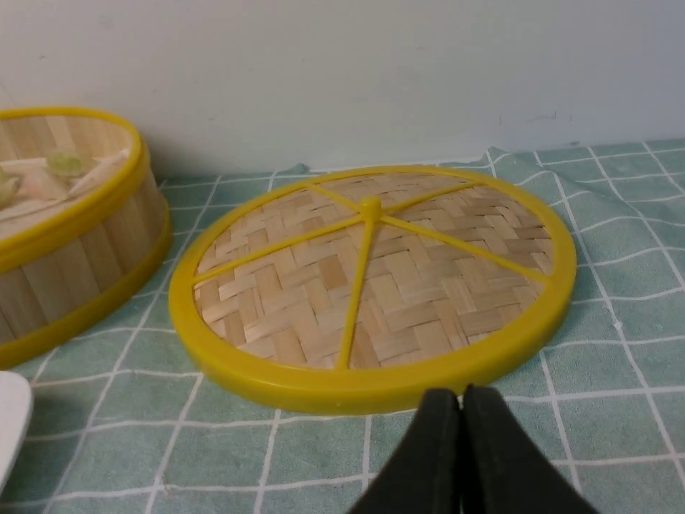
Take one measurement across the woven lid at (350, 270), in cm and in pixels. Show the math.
Physical size ≈ 22.6 cm
Endpoints: (189, 284), (555, 253)
Size in pixels = sqrt((555 - 189)^2 + (284 - 253)^2) = 367 px
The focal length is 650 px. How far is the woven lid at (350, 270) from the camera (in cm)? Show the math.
Distance from the camera = focal length * physical size / size in pixels = 650 * 22.6 / 367 = 40.0 cm
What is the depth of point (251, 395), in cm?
33.3
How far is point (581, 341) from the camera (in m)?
0.358
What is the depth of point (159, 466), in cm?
30.5
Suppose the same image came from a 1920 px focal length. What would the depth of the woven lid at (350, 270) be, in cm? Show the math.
Distance from the camera = focal length * physical size / size in pixels = 1920 * 22.6 / 367 = 118.2 cm
